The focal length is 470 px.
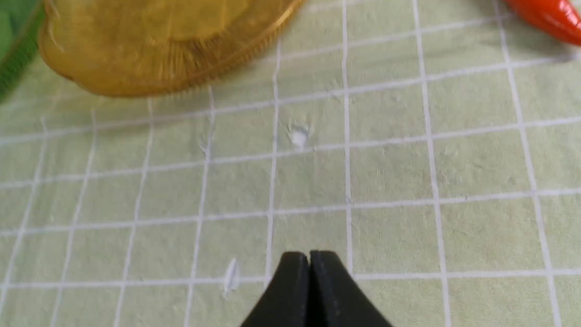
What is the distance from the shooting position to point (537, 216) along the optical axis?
0.24 meters

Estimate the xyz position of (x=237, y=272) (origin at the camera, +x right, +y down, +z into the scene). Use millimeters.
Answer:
(-31, 64, 277)

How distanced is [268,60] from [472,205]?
6.70 inches

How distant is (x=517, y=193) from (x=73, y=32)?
35.0cm

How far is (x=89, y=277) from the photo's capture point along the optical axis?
308 mm

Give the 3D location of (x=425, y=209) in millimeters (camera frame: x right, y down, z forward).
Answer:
(73, 25, 257)

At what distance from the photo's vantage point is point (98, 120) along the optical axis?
363 mm

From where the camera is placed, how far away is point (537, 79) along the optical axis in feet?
0.88

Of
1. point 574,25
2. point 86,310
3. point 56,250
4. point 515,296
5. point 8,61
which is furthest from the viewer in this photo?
point 8,61

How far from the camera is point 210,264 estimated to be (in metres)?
0.28

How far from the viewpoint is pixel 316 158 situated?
290 millimetres

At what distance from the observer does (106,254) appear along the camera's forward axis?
1.019 ft

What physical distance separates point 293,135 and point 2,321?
229 millimetres

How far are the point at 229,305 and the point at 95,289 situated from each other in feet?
0.31

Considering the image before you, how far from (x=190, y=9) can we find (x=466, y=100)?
230mm

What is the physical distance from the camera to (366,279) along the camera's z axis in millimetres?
252

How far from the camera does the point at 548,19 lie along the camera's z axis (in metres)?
0.26

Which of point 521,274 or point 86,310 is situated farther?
point 86,310

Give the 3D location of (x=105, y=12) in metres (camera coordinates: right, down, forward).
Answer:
(-0.158, -0.129, 0.406)

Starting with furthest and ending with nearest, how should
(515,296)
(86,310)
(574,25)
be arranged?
(86,310), (574,25), (515,296)

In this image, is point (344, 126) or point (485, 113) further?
point (344, 126)

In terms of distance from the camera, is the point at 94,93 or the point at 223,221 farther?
the point at 94,93
